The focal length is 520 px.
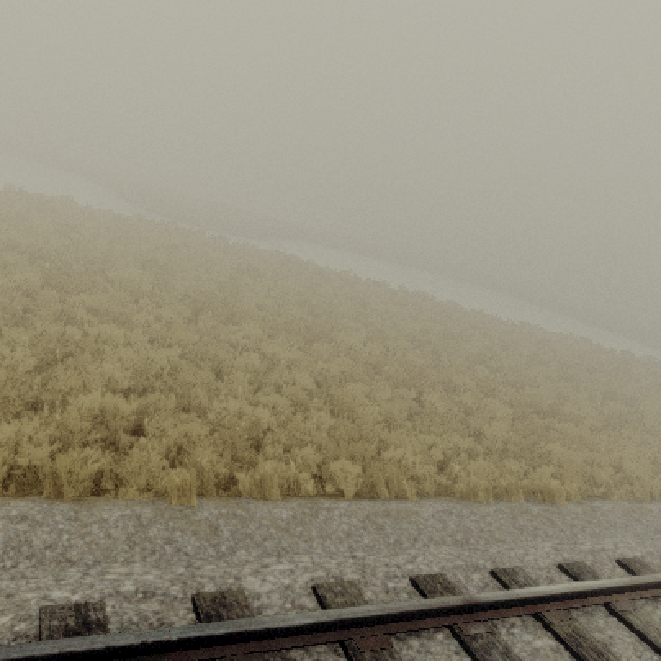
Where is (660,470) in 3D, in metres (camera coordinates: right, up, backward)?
(6.95, -2.96, -12.43)

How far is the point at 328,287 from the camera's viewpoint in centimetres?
2280

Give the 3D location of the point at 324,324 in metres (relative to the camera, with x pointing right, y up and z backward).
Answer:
(-0.25, 0.19, -15.08)

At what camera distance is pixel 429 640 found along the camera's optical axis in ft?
15.0

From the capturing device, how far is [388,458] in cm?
815

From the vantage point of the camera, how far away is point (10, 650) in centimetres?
289

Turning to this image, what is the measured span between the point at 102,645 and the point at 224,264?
17.6m

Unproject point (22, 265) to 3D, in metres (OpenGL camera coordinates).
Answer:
(-7.28, 1.52, -11.44)

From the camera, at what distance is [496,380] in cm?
1642

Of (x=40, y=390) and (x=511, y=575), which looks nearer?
(x=511, y=575)

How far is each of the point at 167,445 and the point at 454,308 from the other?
80.4 feet

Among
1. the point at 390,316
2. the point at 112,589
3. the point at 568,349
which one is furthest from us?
the point at 568,349

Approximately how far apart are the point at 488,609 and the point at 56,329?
24.1ft

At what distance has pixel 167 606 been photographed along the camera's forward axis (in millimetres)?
3875

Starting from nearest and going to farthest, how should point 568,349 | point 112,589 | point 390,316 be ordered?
1. point 112,589
2. point 390,316
3. point 568,349

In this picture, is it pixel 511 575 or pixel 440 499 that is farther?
pixel 440 499

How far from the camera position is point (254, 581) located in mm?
4439

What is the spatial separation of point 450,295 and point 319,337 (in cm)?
2985

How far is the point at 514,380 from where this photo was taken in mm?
16371

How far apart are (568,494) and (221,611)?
711 cm

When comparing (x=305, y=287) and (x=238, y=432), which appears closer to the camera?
(x=238, y=432)

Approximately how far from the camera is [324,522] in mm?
5881
